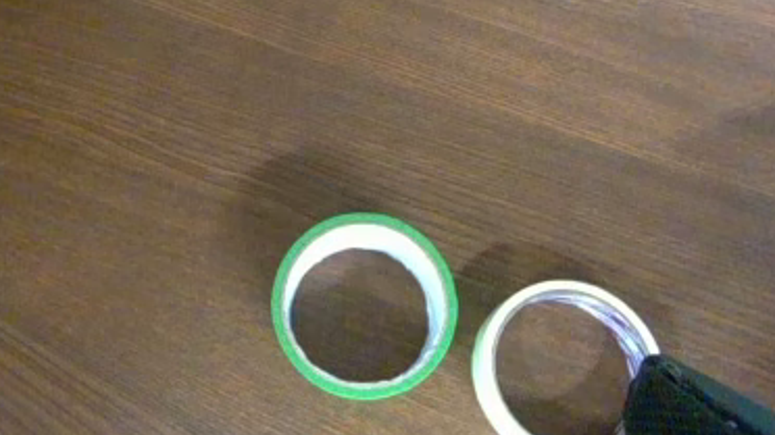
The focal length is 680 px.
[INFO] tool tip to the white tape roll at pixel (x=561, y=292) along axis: 21.8 centimeters
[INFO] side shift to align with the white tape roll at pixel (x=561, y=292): right by 13.6 centimeters
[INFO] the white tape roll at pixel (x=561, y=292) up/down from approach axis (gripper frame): down by 15.2 centimeters
